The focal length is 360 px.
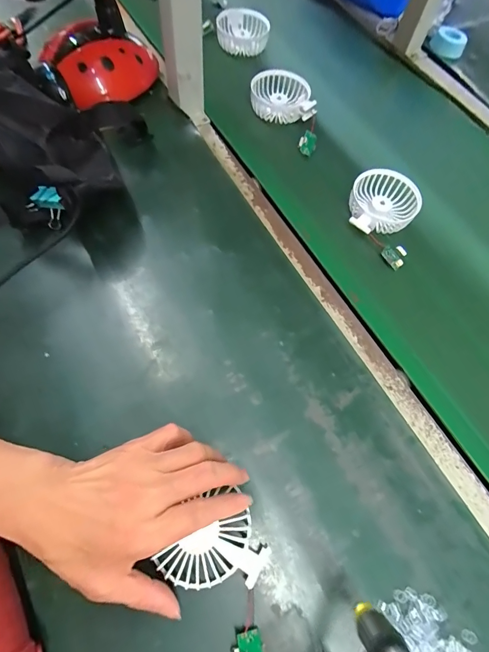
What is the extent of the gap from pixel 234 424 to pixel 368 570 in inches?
6.71

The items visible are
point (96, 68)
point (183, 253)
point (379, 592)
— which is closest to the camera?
point (379, 592)

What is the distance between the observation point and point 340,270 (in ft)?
1.67

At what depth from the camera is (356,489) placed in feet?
1.08

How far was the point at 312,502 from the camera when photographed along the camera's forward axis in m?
0.33

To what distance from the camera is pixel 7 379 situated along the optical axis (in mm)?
363

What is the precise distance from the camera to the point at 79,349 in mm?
377

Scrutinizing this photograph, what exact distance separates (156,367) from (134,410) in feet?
0.16

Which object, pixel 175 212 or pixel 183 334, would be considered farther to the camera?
pixel 175 212

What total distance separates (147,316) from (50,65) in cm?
39.8

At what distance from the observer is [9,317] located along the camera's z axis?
1.230ft

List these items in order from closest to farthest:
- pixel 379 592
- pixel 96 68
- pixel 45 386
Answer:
pixel 379 592
pixel 45 386
pixel 96 68

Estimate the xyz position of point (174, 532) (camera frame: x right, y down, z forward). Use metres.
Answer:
(-0.049, 0.145, 0.249)

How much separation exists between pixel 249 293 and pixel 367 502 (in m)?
0.24

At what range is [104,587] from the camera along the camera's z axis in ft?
0.80

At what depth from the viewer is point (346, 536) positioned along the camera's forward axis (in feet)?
1.04

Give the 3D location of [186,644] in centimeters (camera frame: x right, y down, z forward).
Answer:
(-4.5, 25.0, 27.7)

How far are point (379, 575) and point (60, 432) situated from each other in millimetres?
319

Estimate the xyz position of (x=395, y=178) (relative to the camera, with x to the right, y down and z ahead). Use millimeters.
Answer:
(202, -197, 477)

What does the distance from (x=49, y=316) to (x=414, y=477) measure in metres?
0.41

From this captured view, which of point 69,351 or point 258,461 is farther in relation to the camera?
point 69,351

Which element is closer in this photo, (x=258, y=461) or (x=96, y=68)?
(x=258, y=461)

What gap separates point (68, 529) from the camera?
0.790ft
